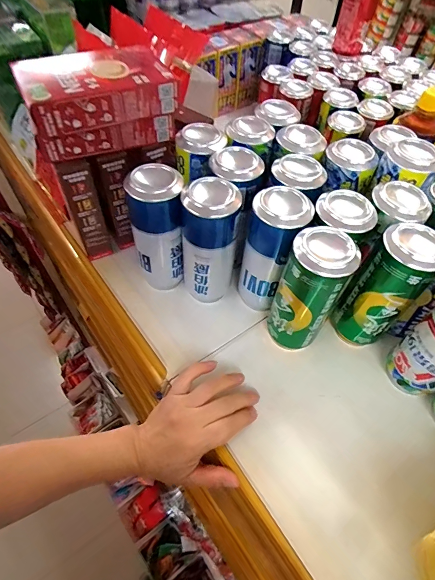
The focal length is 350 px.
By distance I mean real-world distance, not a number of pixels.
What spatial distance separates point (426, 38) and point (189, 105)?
1244 mm

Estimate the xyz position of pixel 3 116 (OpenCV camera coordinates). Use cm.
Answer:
(-45.0, -36.5, 72.7)

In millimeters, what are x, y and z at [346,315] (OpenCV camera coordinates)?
(161, 32, 432)

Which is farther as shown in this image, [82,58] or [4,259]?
[4,259]

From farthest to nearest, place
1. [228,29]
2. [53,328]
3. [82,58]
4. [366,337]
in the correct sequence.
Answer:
[53,328] → [228,29] → [82,58] → [366,337]

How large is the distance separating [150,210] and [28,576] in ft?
5.554

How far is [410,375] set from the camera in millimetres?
387

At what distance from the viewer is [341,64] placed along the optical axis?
63.2 centimetres

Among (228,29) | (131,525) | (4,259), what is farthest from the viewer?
(131,525)

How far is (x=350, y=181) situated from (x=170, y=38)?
345mm

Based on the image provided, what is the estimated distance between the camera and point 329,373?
0.424 metres

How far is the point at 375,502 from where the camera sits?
0.349m

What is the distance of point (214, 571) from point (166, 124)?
1.466 m

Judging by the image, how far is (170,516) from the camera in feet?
4.300

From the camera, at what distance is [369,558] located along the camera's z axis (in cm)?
31.9

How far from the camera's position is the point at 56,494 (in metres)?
0.346

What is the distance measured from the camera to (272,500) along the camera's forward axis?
1.132 ft

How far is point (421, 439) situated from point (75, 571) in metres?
1.560

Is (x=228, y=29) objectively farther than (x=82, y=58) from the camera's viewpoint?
Yes

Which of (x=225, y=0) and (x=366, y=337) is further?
(x=225, y=0)

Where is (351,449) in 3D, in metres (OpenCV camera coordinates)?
(0.148, 0.175, 0.379)

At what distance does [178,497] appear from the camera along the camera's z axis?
1354 mm

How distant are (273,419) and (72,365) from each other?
158.8cm
